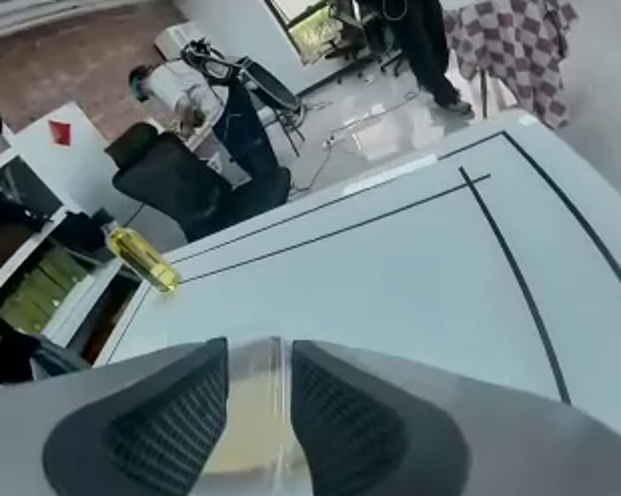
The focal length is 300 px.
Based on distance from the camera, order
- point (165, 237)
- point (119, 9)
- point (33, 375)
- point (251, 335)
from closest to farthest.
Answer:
1. point (251, 335)
2. point (33, 375)
3. point (165, 237)
4. point (119, 9)

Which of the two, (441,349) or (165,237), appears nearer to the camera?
(441,349)

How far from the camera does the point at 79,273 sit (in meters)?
1.599

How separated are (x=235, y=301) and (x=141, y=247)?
23.5cm

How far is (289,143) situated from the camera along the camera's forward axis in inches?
128.78

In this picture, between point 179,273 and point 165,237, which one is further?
point 165,237

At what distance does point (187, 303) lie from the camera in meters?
0.512

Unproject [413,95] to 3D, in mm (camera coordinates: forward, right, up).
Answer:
(2610, 1013, 1388)

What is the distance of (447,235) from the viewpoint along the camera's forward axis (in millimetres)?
339

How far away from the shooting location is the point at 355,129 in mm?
2753

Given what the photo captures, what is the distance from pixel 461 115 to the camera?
202.0 centimetres

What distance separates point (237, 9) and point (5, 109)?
12.406 ft

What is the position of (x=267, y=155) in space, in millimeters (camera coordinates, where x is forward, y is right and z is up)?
(2035, -291, 646)

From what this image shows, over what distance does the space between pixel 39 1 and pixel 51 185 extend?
6.230ft

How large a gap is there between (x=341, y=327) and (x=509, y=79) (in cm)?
171.3

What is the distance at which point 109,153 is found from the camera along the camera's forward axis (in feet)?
4.584

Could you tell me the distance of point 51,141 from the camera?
1.321 meters

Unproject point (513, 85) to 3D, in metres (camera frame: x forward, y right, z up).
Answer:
(1.345, 1.103, 0.790)

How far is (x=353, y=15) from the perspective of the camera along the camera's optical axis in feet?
11.038

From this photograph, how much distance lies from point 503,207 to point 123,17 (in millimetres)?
4397

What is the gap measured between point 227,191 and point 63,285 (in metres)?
1.204

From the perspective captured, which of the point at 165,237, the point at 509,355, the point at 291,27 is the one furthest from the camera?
the point at 291,27

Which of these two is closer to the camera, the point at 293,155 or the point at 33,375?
the point at 33,375
